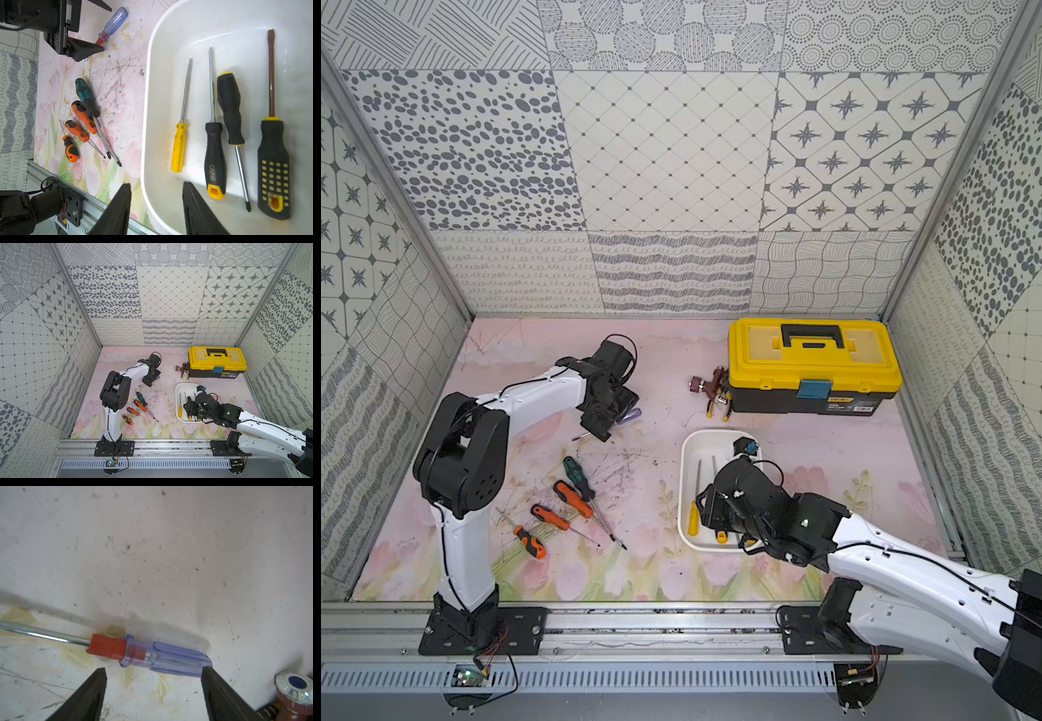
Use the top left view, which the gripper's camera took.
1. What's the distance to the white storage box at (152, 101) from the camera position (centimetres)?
17.6
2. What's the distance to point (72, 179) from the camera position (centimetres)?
37.6
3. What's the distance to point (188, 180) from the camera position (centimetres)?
20.6
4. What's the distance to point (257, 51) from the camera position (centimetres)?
16.4
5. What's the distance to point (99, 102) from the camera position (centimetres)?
32.2
